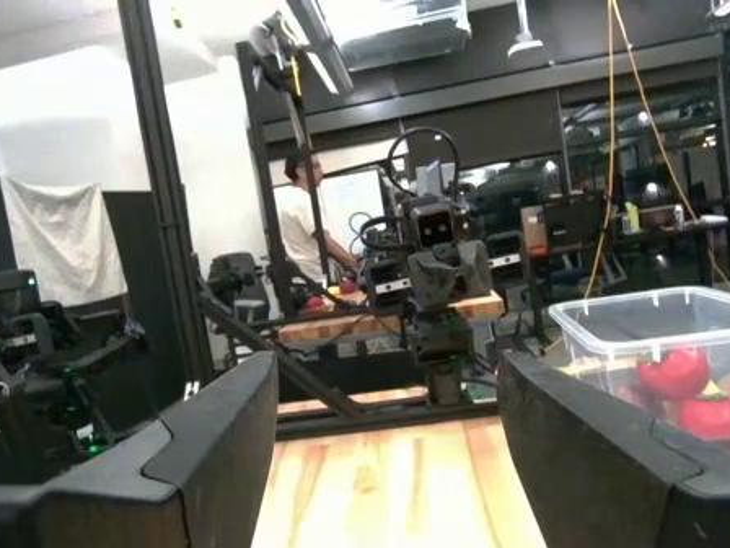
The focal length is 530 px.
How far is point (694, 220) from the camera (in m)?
3.725
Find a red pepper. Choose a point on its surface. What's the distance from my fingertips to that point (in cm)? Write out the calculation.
Where the fingertips would meet: at (401, 380), depth ~ 10.9 cm
Red pepper: at (673, 377), depth ~ 46.8 cm
Forward = object depth - fingertip depth = 46.8 - 10.9 = 35.9 cm
Right of the fingertips ~ 27.7 cm
Down from the fingertips ~ 5.9 cm
Straight-line distance = sqrt(forward**2 + right**2 + down**2) = sqrt(35.9**2 + 27.7**2 + 5.9**2) = 45.7 cm
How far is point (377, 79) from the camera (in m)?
3.964
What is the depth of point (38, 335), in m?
0.835
